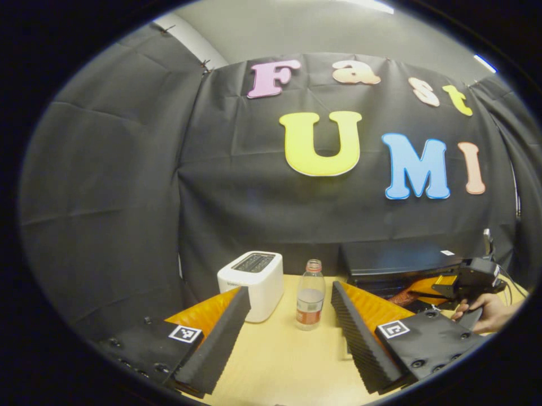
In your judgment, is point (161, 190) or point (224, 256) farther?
point (224, 256)

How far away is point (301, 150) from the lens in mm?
701

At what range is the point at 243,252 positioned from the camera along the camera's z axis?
2.512 feet

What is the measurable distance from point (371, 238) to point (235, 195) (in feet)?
1.983

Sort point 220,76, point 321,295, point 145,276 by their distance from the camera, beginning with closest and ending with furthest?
point 321,295
point 145,276
point 220,76

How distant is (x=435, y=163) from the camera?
1.828ft

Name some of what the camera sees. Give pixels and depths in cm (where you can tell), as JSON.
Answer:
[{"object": "wooden table", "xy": [284, 361]}, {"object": "plastic bottle", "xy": [310, 294], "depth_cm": 33.9}, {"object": "white toaster", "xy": [252, 277], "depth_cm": 38.4}]

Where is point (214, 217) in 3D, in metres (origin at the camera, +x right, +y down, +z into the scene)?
(-0.254, 0.072, 0.784)

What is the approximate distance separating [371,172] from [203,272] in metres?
0.934

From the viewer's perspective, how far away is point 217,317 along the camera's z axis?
8.9 centimetres

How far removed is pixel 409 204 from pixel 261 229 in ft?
2.126

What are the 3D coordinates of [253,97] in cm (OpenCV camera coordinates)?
(-10.3, -62.1, 78.3)

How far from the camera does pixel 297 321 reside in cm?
36.2

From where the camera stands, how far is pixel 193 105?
0.850m

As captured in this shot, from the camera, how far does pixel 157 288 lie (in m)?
0.566

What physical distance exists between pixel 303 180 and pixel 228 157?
0.357 meters

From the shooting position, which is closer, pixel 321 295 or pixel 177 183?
pixel 321 295

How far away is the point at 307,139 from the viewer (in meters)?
0.696
